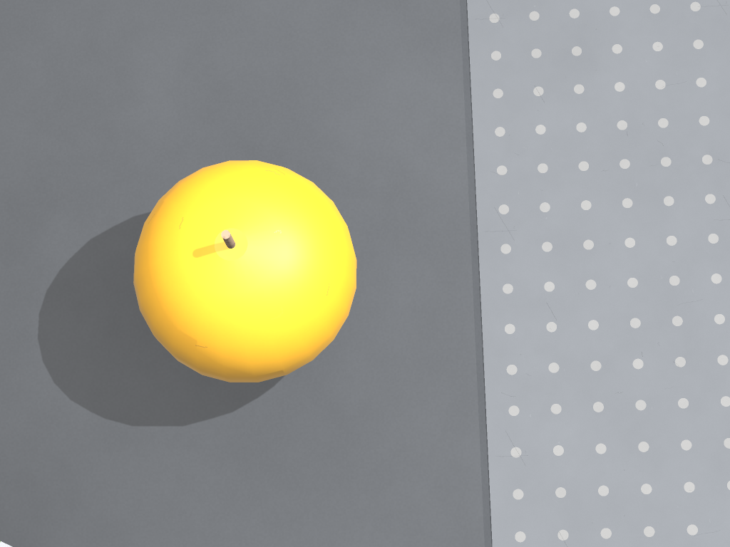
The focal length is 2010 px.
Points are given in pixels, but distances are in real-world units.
Give an estimate of the distance between the spot at (256, 179) and the spot at (266, 237).
approx. 2.0 cm
So how far away from us is the spot at (250, 137) in this picture?
approx. 62.6 cm
depth of the spot at (266, 237)
approx. 55.6 cm
For this image, determine the depth of the spot at (232, 290).
approx. 55.4 cm
Which is nearest the camera out of the spot at (523, 48) and the spot at (256, 179)?
the spot at (256, 179)
Judge whether the spot at (222, 267) lies more than 40 cm away from the camera.
yes
